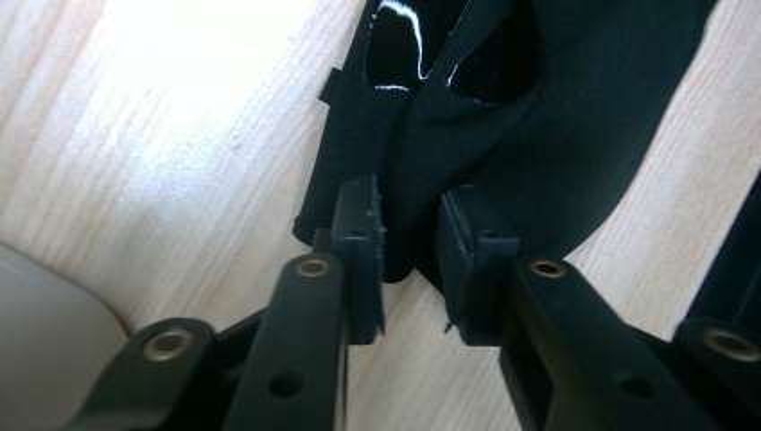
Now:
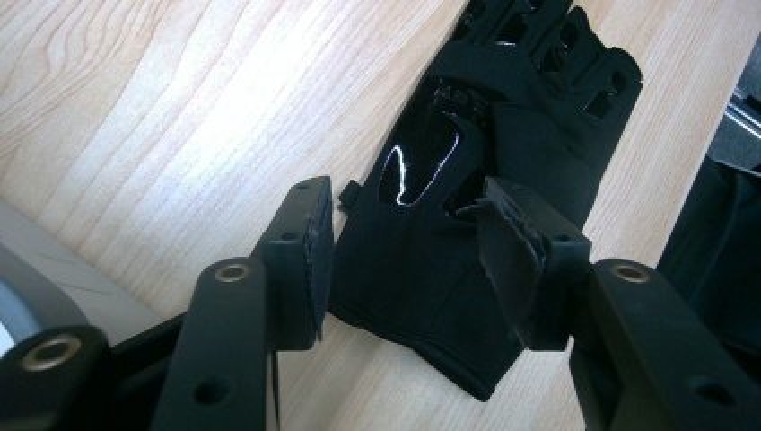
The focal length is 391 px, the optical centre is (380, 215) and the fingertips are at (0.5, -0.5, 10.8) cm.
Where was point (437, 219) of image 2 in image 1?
[439, 104]
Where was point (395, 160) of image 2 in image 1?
[386, 19]
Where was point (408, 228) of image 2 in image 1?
[401, 122]
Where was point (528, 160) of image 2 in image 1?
[582, 5]
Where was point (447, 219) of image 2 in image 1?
[453, 103]
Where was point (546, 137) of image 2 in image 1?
out of view
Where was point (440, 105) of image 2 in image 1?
out of view
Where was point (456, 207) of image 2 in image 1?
[469, 84]
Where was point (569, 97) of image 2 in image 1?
out of view
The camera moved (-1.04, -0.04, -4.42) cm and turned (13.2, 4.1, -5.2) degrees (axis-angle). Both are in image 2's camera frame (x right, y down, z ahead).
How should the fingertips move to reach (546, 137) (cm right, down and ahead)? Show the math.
Same point in image 1: out of view, so can't triangulate
Estimated depth ≈ 17.4 cm
Right of the camera = (x - centre x) * depth / focal length = (546 - 380) * 17.4 / 391 = 7.4 cm
Down from the camera = (y - centre y) * depth / focal length = (137 - 215) * 17.4 / 391 = -3.5 cm
Offset = (right, down, depth) - fingertips = (7.4, -3.5, 17.4) - (0.5, -0.5, 10.8) = (6.9, -3.0, 6.6) cm
Between the fingers? no
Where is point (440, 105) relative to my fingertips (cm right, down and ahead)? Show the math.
Same point in image 1: out of view, so can't triangulate
Estimated depth ≈ 17.3 cm
Right of the camera = (x - centre x) * depth / focal length = (440 - 380) * 17.3 / 391 = 2.7 cm
Down from the camera = (y - centre y) * depth / focal length = (105 - 215) * 17.3 / 391 = -4.9 cm
Offset = (right, down, depth) - fingertips = (2.7, -4.9, 17.3) - (0.5, -0.5, 10.8) = (2.2, -4.4, 6.5) cm
Between the fingers? no
